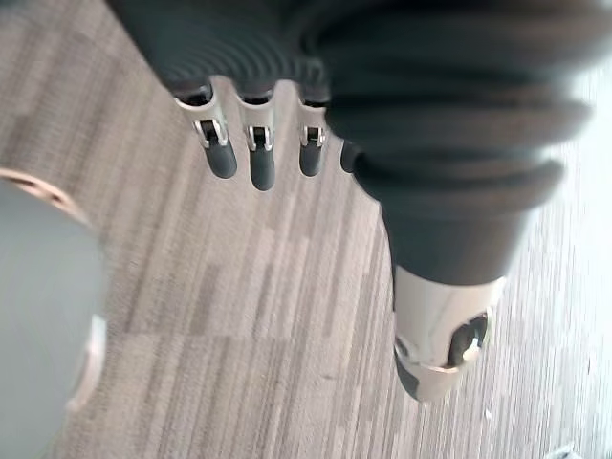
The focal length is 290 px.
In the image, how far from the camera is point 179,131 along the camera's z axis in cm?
57.7

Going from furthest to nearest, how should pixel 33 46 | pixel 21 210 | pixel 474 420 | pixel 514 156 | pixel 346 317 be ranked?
pixel 474 420 > pixel 346 317 > pixel 33 46 > pixel 21 210 > pixel 514 156

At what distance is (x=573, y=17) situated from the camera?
0.06 meters

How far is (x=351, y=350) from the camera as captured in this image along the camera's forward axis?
0.84 metres

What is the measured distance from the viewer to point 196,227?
1.962 ft

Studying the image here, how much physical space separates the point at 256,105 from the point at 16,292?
0.15 metres

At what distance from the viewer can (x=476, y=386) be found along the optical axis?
3.690 ft

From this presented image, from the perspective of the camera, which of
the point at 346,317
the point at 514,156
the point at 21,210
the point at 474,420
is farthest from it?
the point at 474,420

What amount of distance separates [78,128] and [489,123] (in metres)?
0.62

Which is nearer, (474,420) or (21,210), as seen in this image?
(21,210)

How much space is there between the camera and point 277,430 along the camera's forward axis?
2.332 ft

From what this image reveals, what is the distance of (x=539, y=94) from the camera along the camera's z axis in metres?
0.07

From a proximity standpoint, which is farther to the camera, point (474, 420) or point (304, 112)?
point (474, 420)

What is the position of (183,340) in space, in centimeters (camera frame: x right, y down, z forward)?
(-25.9, 20.8, 58.4)

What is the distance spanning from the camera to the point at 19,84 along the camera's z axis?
447 mm

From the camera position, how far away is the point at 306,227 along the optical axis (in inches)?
29.90

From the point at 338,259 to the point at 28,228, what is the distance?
0.70 meters

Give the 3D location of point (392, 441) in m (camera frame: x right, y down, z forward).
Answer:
(0.253, 0.644, 0.917)

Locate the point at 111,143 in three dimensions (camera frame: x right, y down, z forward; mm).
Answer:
(-354, -164, 515)

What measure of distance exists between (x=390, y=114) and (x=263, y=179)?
0.454 feet

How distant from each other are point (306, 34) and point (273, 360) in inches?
28.81

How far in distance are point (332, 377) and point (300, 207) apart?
47.5 centimetres
